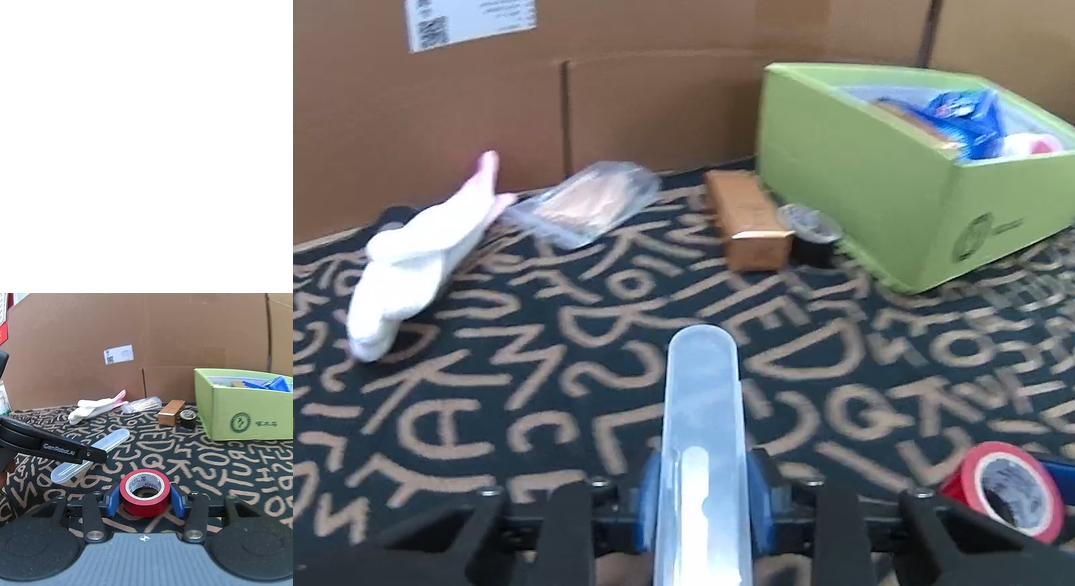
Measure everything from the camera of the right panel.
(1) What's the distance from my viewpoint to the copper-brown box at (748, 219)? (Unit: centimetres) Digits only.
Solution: 27
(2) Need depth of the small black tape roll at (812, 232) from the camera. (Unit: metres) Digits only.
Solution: 0.28
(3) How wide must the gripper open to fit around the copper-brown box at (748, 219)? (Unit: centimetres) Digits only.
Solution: 3
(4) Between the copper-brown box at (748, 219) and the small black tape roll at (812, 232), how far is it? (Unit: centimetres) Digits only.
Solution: 4
